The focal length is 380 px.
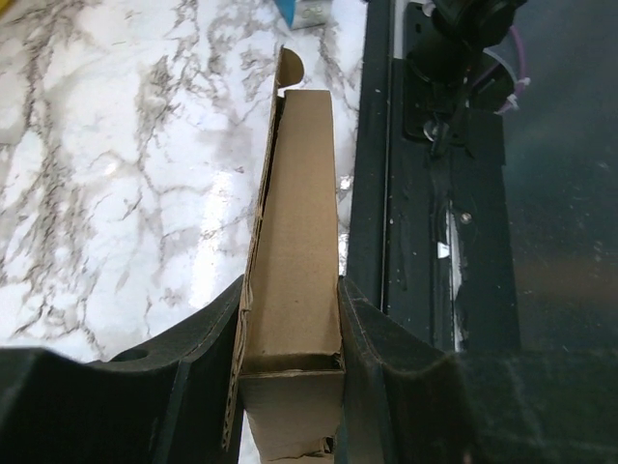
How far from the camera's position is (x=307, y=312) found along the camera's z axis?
0.120m

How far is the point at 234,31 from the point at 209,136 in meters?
0.140

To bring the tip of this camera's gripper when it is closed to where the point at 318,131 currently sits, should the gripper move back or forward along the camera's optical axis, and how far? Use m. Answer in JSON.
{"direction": "forward", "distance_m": 0.055}

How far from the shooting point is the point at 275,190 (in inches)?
6.49

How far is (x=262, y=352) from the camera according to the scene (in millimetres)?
109

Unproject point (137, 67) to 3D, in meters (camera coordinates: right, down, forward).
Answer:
(-0.175, -0.171, 0.378)

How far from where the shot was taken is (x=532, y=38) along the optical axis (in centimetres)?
48.0

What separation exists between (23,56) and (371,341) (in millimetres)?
449

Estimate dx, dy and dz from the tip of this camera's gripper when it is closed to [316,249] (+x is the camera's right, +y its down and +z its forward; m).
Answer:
(0.008, -0.014, -0.007)

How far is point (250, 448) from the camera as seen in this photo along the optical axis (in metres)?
0.277

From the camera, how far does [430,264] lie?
349mm

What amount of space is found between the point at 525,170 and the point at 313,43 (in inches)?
10.67

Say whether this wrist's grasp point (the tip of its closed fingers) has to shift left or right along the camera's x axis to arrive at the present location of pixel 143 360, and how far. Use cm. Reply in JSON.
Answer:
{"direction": "left", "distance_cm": 2.5}

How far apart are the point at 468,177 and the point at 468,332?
0.516 ft

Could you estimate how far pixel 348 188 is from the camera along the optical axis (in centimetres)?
36.4

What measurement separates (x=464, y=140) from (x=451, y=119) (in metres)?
0.027

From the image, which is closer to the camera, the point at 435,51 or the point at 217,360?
the point at 217,360

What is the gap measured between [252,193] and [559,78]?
16.02 inches

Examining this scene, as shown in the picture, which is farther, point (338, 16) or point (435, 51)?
point (338, 16)

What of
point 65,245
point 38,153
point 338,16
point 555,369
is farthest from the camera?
point 338,16

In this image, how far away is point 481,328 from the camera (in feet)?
1.088

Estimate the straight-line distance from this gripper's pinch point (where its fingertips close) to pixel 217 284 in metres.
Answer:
0.181

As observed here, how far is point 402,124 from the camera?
0.402 metres

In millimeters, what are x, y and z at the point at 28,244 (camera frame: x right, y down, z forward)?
(-229, 6, 302)

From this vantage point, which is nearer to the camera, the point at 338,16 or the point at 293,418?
the point at 293,418

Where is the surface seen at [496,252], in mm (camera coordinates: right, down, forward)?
(177, 15, 360)

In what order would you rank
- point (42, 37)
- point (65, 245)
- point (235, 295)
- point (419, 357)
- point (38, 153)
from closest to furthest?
point (419, 357) < point (235, 295) < point (65, 245) < point (38, 153) < point (42, 37)
